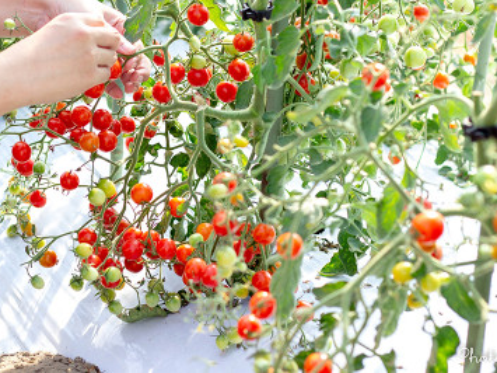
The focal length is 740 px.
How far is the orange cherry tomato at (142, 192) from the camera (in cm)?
107.9
